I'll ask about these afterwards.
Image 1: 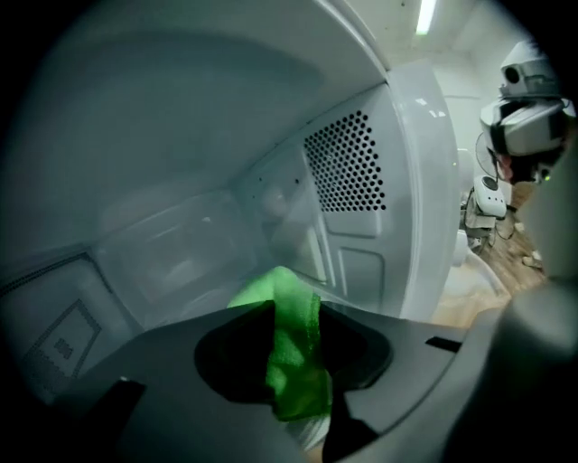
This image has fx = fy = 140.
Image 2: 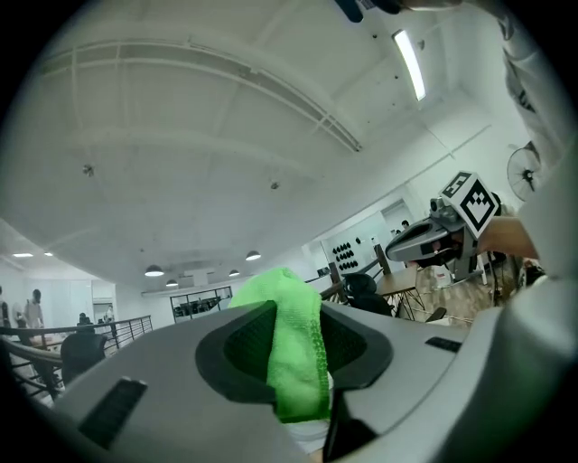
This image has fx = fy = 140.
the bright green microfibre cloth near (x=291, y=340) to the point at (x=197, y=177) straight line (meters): 3.147
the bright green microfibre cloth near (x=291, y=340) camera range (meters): 0.094
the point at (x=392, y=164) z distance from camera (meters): 2.351
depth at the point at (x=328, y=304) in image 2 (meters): 0.099
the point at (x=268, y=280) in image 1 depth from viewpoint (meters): 0.109
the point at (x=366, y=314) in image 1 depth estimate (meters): 0.063
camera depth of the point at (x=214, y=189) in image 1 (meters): 0.225
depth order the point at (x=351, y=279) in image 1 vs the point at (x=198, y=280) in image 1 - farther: point at (x=198, y=280) in image 1
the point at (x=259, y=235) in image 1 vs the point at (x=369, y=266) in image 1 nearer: point at (x=369, y=266) in image 1
